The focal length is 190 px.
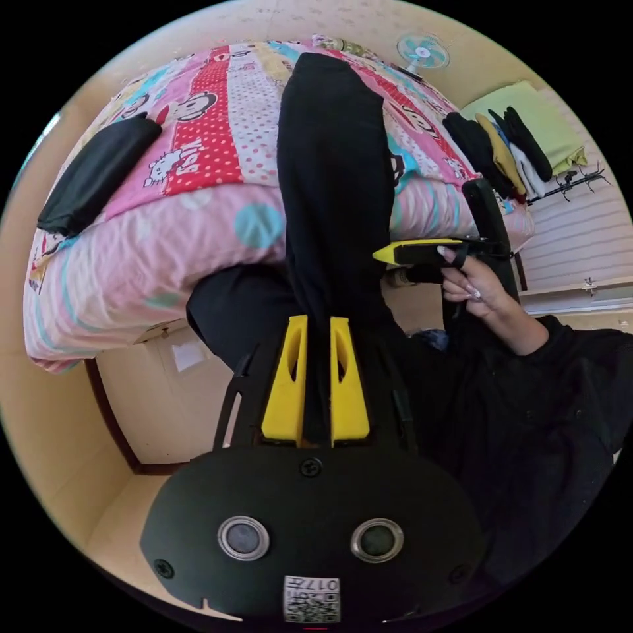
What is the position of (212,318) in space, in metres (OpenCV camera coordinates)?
(-0.144, -0.008, 0.226)

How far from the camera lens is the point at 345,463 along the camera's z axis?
1.84 inches

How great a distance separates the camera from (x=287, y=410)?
0.226 ft

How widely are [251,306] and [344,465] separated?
198 mm

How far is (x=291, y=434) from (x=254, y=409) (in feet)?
0.061

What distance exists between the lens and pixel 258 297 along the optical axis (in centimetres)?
21.6

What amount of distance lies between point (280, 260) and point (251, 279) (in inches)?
2.19

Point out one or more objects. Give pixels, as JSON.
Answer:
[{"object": "black thermal pants", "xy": [330, 172]}, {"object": "rack", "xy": [568, 185]}, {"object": "bed", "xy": [151, 258]}, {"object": "folded black garment", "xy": [95, 175]}, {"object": "fan", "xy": [422, 51]}]

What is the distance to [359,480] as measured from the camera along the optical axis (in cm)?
4.2

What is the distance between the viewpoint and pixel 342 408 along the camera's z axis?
0.070 m

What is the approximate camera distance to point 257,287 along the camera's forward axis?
22.3 cm

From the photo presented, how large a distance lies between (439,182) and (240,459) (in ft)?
1.591

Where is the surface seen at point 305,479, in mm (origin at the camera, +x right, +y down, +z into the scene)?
(-4, 45, 43)

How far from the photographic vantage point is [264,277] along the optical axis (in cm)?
23.8

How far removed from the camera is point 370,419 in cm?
6.6
